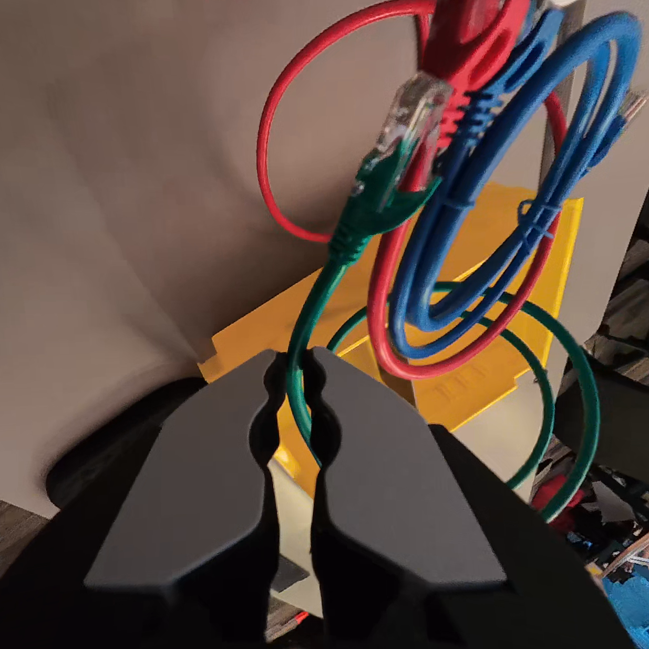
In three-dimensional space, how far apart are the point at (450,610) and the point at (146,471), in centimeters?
It's about 5.9 centimeters.
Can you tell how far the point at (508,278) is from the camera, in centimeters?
It's about 19.0 centimeters away.
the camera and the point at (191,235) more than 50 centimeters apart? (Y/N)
N.
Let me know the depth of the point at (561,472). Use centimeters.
About 421.1 centimeters.
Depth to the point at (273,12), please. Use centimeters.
I'd say 25.8 centimeters.
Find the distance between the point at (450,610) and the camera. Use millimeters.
Around 57 millimeters.
